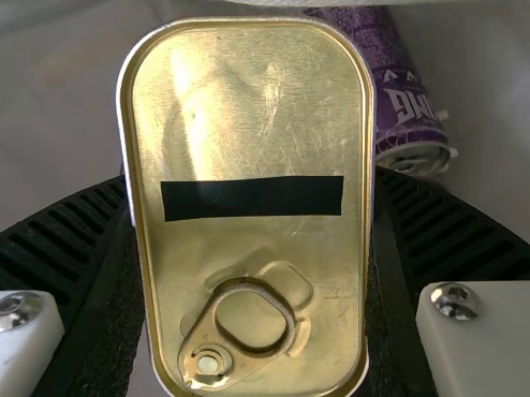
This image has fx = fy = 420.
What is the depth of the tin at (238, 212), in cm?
9.3
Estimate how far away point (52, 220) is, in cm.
9.0
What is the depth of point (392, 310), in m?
0.070
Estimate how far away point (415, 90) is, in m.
0.232
